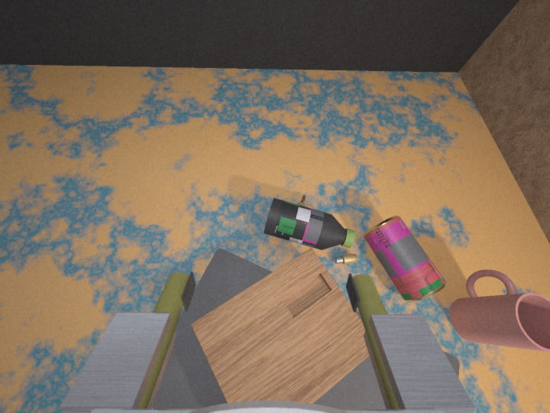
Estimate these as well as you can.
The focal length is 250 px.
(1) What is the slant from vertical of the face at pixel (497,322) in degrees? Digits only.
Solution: 0
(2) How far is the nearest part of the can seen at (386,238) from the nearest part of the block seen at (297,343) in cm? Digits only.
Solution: 8.8
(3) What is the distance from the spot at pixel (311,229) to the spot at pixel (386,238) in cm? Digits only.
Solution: 11.7
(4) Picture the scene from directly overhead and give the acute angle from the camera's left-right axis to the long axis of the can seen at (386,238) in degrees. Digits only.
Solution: 63
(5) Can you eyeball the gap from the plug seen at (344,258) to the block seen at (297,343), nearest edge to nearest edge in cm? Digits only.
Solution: 3.7
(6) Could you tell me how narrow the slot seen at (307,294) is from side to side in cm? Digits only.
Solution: 2.7
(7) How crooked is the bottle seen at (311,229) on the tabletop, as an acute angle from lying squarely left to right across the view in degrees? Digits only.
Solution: 15
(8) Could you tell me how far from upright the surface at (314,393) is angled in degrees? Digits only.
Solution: 90
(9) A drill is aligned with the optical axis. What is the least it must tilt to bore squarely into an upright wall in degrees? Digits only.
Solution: 66
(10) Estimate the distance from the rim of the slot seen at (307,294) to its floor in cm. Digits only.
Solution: 1.0
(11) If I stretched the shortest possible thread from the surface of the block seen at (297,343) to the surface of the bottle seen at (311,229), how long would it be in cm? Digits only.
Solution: 1.1
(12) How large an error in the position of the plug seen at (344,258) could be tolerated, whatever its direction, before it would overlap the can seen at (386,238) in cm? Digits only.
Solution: 2.6
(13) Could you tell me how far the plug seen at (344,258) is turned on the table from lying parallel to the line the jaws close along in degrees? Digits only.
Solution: 9
